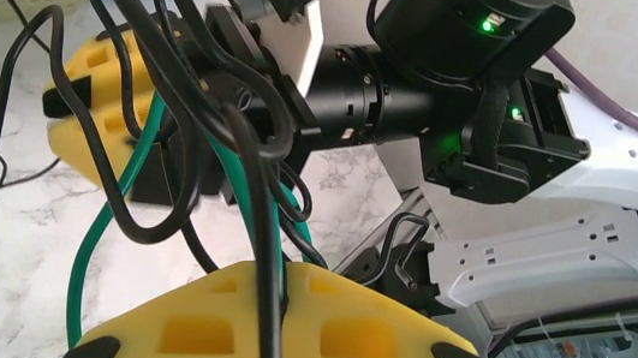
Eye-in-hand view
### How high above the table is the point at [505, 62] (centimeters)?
36.1

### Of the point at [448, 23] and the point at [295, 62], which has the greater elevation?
point at [448, 23]

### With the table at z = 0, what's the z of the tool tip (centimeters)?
34.7

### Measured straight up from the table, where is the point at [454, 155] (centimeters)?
31.7

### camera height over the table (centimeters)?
42.1

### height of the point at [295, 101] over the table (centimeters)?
30.4

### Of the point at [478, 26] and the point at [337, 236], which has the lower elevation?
point at [337, 236]

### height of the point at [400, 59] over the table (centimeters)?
32.7

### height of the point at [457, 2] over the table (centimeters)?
36.5

